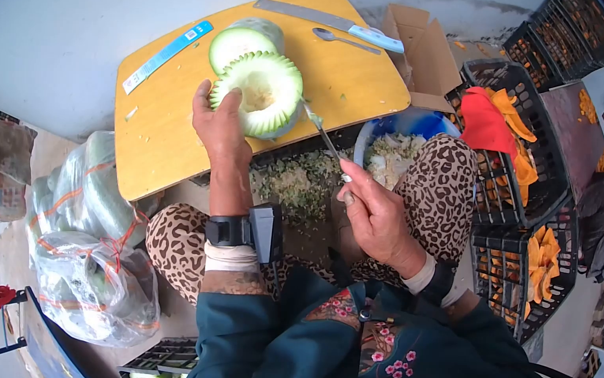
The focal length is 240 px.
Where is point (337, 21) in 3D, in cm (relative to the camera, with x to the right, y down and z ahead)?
(8.1, -36.6, 43.4)

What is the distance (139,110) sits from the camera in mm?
408

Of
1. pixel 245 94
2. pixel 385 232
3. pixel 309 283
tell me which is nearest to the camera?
pixel 385 232

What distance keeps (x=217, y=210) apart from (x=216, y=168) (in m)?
0.050

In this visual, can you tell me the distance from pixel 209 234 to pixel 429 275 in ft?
0.932

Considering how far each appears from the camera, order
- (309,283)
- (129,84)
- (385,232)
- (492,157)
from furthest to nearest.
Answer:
(492,157), (129,84), (309,283), (385,232)

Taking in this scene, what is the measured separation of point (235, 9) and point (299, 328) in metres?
0.641

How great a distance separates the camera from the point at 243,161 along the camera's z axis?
0.293 m

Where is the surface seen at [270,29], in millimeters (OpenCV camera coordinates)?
(-46, -250, 318)

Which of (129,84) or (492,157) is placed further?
(492,157)

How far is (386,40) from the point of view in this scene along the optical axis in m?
0.410

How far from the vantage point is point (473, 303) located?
0.256 metres

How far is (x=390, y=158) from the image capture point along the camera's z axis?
0.642 m

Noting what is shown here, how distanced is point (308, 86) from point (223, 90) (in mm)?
174

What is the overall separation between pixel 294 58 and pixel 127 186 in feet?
1.337

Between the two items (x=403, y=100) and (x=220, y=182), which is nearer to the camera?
(x=220, y=182)

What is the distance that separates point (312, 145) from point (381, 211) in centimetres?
45.2

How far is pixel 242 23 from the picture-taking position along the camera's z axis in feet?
1.013

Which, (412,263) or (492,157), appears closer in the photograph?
(412,263)

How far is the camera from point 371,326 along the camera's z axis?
210 millimetres

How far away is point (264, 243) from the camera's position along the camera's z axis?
10.75 inches

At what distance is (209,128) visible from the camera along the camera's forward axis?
10.63 inches

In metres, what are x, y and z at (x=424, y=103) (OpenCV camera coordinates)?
(0.289, -0.203, 0.497)
